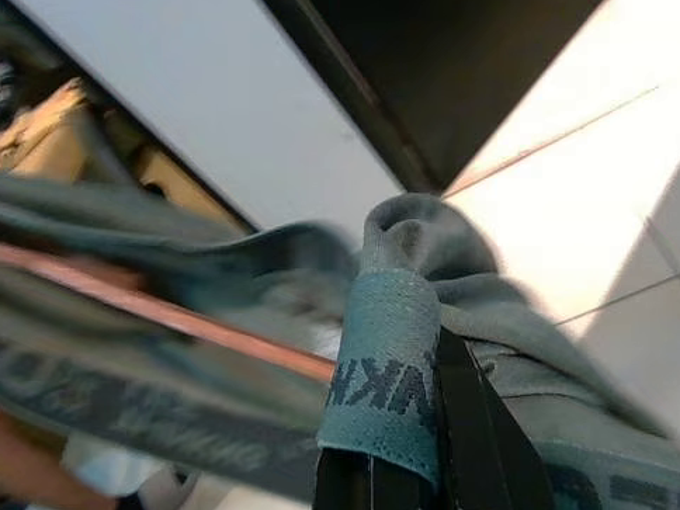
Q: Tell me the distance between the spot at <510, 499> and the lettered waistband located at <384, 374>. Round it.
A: 0.02m
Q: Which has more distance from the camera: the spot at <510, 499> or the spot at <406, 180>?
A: The spot at <406, 180>
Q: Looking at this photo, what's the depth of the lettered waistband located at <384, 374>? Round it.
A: 0.08m
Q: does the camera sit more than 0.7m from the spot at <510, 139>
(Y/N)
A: Y
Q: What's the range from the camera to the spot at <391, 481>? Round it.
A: 0.07m
